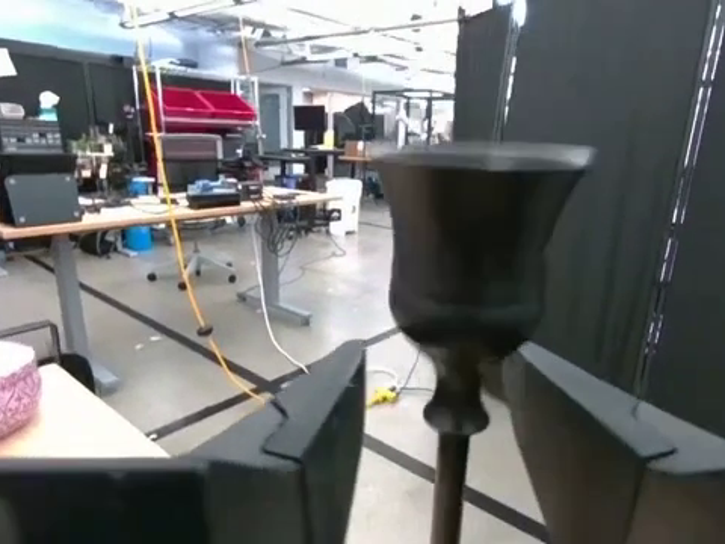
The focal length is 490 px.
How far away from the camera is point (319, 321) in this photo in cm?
313.2

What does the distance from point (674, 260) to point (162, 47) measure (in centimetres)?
518.2

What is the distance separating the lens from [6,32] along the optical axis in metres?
4.27

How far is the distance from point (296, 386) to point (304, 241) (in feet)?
16.73

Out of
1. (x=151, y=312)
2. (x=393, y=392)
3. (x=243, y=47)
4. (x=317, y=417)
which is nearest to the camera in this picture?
(x=317, y=417)

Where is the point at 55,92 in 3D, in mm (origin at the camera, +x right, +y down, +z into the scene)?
(-2741, -1599, 4464)

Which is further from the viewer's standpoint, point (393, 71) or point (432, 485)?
point (393, 71)

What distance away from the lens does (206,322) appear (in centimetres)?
308.8

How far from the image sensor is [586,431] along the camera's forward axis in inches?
2.69

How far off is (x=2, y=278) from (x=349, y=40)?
4144mm

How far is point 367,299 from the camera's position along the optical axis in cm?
351.9

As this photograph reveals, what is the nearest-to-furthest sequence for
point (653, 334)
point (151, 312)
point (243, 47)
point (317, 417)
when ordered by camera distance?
1. point (317, 417)
2. point (653, 334)
3. point (151, 312)
4. point (243, 47)

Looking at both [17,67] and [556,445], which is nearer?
[556,445]

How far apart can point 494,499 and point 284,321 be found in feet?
6.01

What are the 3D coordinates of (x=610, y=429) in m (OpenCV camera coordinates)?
(0.033, 0.021, 0.063)

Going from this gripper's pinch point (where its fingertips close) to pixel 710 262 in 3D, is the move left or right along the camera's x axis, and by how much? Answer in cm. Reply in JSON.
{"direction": "right", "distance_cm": 105.3}

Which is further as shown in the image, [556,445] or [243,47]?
[243,47]

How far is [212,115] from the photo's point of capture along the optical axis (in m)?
4.75

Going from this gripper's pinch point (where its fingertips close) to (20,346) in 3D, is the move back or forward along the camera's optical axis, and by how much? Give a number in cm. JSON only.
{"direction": "forward", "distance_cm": 19.3}

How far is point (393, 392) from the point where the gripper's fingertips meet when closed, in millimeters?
2239

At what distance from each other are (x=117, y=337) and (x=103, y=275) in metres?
1.36

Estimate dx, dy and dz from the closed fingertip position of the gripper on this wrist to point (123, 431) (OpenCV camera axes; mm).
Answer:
(-154, 73, 179)

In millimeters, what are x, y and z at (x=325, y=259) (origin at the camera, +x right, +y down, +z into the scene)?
(-333, -117, 4500)

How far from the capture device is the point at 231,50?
5418mm

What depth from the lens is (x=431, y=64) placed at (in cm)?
560.2

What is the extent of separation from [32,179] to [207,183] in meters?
1.12

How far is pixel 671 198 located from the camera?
1.49 m
